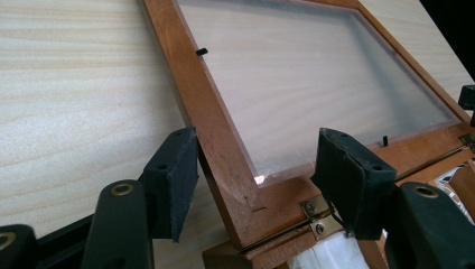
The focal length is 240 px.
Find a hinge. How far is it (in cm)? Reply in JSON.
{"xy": [325, 226], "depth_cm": 10.0}
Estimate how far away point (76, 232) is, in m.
0.060
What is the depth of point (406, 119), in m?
0.258
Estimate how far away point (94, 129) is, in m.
0.123
